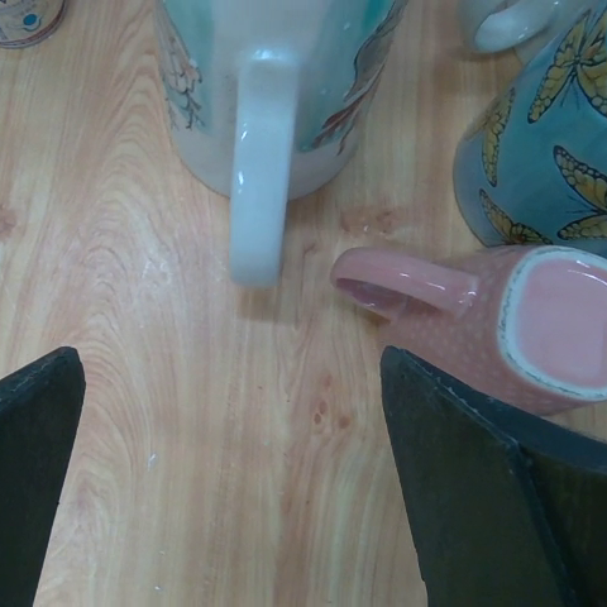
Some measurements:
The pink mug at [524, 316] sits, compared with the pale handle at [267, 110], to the right in the photo.
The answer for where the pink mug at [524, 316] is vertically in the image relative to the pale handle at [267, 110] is down.
